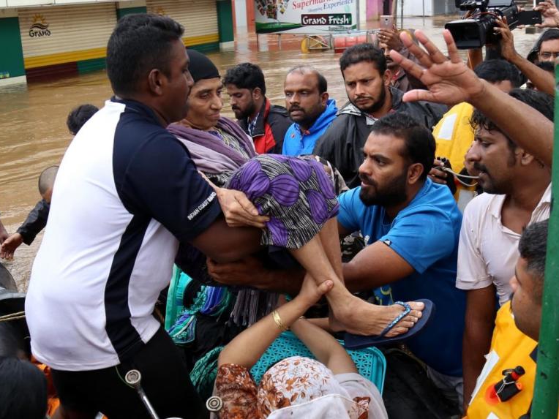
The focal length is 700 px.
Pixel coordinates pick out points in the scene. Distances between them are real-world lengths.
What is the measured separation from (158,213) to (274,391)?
672 millimetres

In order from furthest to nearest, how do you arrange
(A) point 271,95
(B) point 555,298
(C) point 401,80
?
1. (A) point 271,95
2. (C) point 401,80
3. (B) point 555,298

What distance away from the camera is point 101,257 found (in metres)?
2.17

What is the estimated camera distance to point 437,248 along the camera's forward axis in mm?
3028

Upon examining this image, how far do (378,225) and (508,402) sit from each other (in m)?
1.38

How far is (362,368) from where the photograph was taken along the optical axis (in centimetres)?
289

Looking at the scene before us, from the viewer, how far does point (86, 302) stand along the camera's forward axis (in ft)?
7.20

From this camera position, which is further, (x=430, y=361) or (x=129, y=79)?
(x=430, y=361)

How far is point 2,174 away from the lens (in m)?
11.0

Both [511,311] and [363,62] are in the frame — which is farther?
[363,62]

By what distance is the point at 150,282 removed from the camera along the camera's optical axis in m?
2.28

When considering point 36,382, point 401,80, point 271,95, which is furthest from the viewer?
point 271,95

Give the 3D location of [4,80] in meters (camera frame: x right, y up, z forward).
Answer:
(-7.26, 3.40, 18.48)

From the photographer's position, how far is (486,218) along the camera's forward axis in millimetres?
2841

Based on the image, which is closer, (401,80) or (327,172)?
(327,172)

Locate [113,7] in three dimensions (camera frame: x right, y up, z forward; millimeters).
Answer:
(-5124, 6218, 21490)

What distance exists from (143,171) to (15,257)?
638 centimetres

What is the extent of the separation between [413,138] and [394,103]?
1897 millimetres

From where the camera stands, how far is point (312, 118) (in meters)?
5.59

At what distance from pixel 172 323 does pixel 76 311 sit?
1.21 m

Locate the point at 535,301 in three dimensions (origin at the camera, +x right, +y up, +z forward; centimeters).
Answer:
(73, -26, 199)

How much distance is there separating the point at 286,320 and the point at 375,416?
19.1 inches

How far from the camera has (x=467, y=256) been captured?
2875mm
